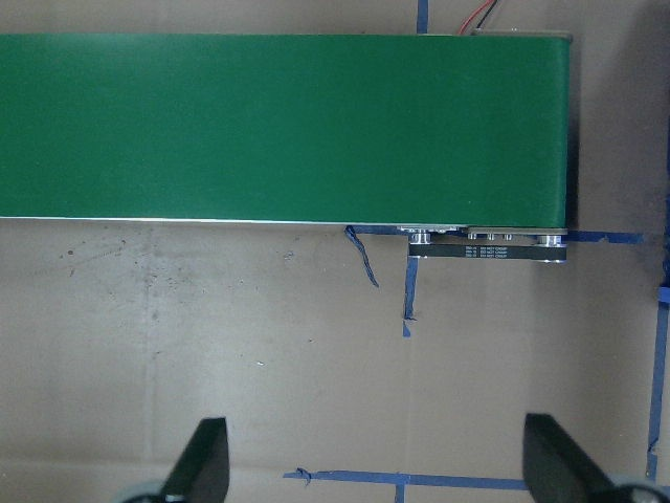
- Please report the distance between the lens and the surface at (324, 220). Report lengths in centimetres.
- around 38.7 centimetres
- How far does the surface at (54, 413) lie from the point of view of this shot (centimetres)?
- around 47.8 centimetres
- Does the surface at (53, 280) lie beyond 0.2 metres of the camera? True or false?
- true
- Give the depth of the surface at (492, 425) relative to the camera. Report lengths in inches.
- around 18.3 inches
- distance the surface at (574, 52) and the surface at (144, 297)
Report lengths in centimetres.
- around 46.4 centimetres
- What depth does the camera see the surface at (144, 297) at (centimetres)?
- around 47.0 centimetres
